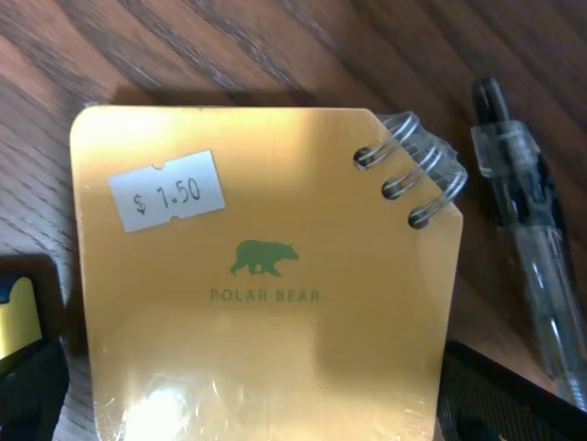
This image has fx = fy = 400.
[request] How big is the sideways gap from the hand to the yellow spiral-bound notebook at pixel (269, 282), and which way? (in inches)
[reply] Right: 0.2 in
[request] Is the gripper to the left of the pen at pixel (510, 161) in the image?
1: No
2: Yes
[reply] 2
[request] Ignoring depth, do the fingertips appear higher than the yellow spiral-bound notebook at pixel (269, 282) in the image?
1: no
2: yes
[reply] 1
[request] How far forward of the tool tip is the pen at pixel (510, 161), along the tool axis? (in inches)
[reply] 0.4 in
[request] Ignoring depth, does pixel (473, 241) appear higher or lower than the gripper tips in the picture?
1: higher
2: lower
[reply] 1
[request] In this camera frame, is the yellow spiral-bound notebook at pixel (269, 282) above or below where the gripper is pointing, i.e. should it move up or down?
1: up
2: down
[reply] 1
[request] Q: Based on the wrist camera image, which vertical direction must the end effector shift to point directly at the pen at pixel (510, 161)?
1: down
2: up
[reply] 2
